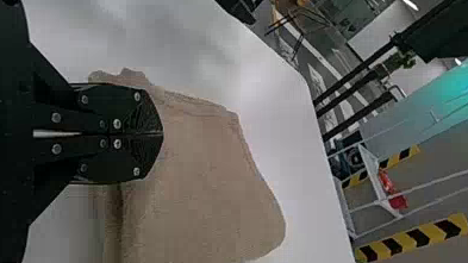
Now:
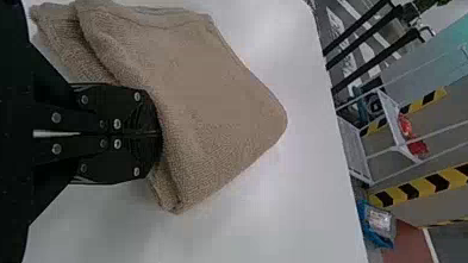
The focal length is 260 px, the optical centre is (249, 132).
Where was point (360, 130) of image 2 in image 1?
[342, 182]
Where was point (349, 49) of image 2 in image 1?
[331, 105]
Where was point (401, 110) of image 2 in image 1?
[381, 164]
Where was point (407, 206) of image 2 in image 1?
[391, 262]
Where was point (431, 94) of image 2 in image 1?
[407, 150]
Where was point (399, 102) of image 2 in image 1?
[378, 157]
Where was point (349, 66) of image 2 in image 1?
[331, 120]
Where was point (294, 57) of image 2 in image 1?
[296, 128]
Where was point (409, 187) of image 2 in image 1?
[392, 242]
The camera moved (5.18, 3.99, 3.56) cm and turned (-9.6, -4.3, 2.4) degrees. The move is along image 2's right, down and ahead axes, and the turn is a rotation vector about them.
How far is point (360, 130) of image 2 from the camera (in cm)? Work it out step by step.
In image 1: (342, 182)
Lens distortion: small
With the camera's turn undone = (342, 182) rotated by (9.6, 4.3, -2.4) degrees = (364, 134)
Parallax in x = 364 - 360 = 4 px, too small to triangulate
Depth by eye: about 236.6 cm
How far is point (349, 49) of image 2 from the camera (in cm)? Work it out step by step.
In image 1: (331, 105)
Lens distortion: small
With the camera's turn undone = (331, 105) rotated by (9.6, 4.3, -2.4) degrees = (354, 54)
Parallax in x = 354 - 349 = 5 px, too small to triangulate
Depth by eye: about 221.8 cm
